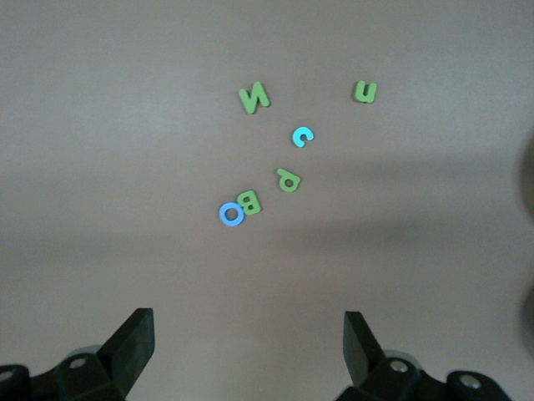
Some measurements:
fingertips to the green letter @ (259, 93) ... 31.0 cm
